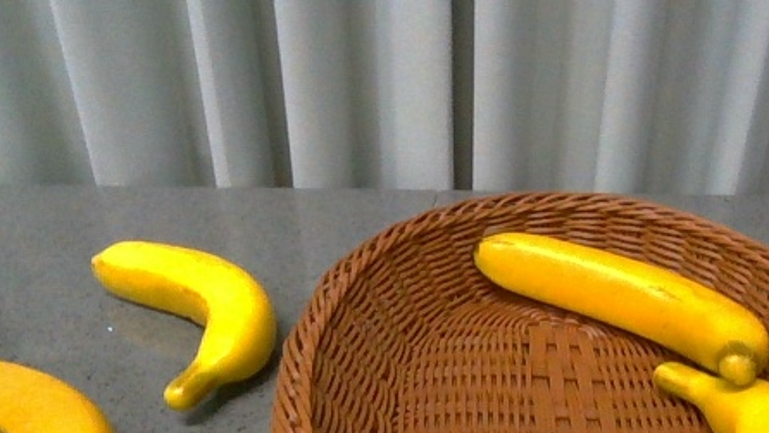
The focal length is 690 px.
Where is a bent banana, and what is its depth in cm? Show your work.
Pixel: (645, 299)
Endpoints: (485, 236), (768, 354)
Size in pixels = √((768 − 485)² + (354 − 236)²) = 307 px
Physical size ≈ 17.5 cm
Depth = focal length × physical size ÷ size in pixels = 690 × 17.5 ÷ 307 = 39.3 cm
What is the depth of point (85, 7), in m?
0.576
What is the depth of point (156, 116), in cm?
64.2
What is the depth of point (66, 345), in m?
0.414
